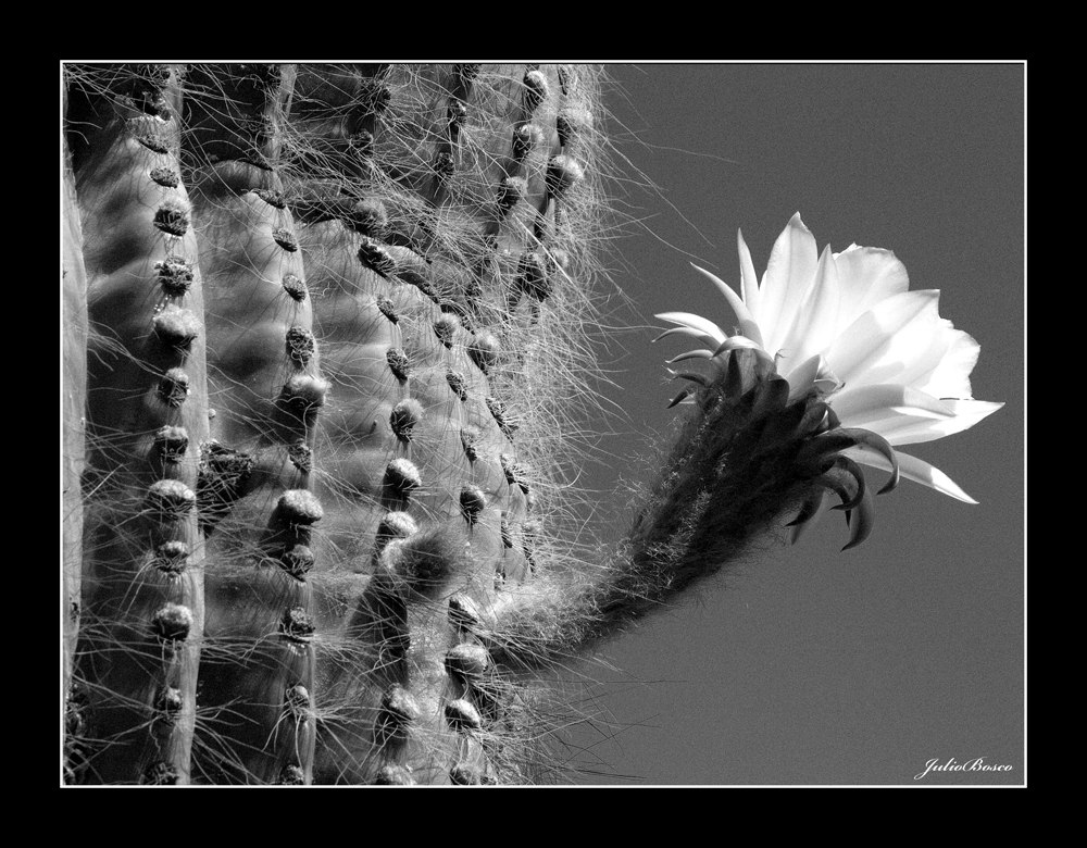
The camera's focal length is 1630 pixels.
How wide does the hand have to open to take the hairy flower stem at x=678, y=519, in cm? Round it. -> 4 centimeters.
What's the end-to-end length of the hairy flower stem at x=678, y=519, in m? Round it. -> 0.15 meters.
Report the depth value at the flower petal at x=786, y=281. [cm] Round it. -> 61 centimeters.
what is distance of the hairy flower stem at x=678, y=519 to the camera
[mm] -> 622 millimeters.
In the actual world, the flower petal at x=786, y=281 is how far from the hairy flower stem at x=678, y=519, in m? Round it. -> 0.10 meters.
